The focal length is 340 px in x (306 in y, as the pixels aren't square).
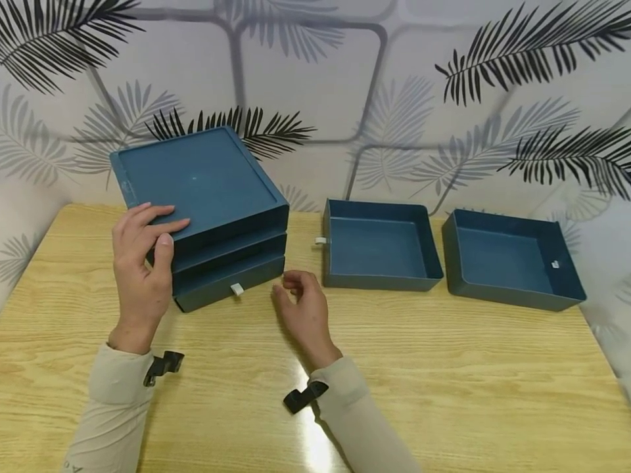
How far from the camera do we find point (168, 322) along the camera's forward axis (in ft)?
1.758

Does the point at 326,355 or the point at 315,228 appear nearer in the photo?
the point at 326,355

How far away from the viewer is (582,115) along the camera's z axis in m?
0.539

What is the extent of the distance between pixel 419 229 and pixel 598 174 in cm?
30.2

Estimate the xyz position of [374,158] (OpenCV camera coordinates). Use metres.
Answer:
(0.104, -0.153, 0.608)

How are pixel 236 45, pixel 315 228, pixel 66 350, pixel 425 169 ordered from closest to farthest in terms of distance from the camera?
1. pixel 236 45
2. pixel 66 350
3. pixel 425 169
4. pixel 315 228

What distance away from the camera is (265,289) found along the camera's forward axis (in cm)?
59.9

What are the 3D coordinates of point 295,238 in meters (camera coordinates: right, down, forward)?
(-0.041, 0.003, 0.680)

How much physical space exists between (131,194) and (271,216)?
18.3 cm

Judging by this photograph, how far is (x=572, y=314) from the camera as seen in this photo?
63.1cm

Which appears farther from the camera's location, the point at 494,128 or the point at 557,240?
the point at 557,240

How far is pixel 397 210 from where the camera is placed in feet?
2.360

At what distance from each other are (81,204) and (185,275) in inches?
14.84

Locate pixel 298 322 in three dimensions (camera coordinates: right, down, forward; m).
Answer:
(-0.026, 0.143, 0.506)

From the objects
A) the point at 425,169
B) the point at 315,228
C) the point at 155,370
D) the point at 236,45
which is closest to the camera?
the point at 155,370

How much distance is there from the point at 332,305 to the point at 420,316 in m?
0.152

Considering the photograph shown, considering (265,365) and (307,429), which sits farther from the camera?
(265,365)

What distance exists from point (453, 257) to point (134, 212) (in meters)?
0.558

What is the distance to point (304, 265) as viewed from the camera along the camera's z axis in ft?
2.121

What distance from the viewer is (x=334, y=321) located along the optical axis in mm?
572

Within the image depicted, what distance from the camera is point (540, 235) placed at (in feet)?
2.339

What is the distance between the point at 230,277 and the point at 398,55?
16.85 inches

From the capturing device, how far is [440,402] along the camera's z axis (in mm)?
522
